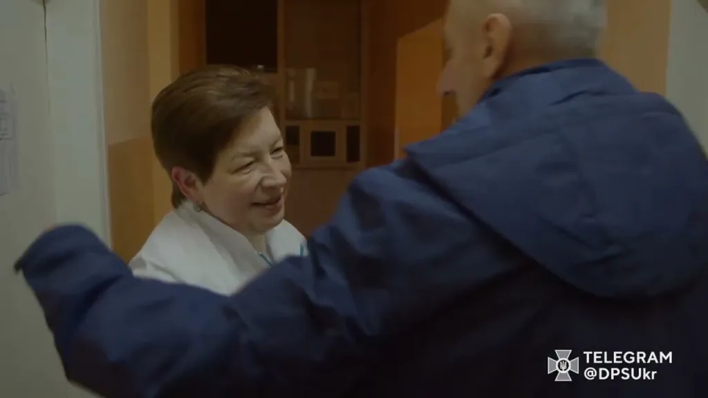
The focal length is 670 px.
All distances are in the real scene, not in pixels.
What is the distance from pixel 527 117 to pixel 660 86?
98 centimetres

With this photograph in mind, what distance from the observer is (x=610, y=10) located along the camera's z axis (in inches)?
61.4

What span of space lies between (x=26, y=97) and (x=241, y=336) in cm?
86

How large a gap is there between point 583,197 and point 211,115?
0.65 meters

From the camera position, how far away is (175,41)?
7.04 ft

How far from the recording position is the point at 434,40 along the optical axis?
10.0 ft

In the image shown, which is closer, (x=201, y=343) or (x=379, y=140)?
(x=201, y=343)

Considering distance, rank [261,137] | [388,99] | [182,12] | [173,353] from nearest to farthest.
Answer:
[173,353] → [261,137] → [182,12] → [388,99]

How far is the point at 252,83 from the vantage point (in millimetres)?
1087

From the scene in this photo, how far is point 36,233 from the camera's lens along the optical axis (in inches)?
47.5

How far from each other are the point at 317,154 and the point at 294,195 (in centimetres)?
27

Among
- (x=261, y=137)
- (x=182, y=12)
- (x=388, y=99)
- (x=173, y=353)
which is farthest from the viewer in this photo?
(x=388, y=99)

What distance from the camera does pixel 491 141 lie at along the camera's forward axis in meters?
0.55

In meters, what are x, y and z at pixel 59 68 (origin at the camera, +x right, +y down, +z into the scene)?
(-0.57, -0.25, 1.29)

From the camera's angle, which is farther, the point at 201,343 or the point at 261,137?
the point at 261,137

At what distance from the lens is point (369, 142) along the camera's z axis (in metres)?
3.80

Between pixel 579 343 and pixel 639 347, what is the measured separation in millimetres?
56

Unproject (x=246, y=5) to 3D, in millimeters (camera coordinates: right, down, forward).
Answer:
(-571, -1027, 3549)

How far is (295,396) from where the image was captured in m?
0.56

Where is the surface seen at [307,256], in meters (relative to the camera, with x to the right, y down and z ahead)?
(-0.04, 0.05, 0.57)

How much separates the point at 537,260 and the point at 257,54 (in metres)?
3.25

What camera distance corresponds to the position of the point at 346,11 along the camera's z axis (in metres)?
3.72
